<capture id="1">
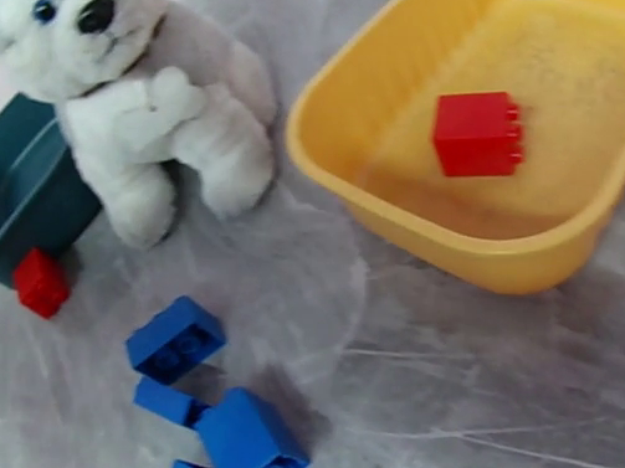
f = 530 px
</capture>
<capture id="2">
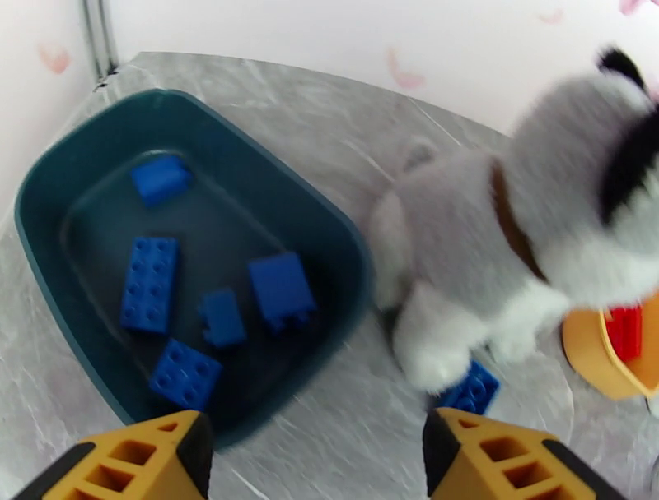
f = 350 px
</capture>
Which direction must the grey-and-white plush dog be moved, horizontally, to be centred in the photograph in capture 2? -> left
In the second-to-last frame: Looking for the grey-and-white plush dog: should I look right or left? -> left
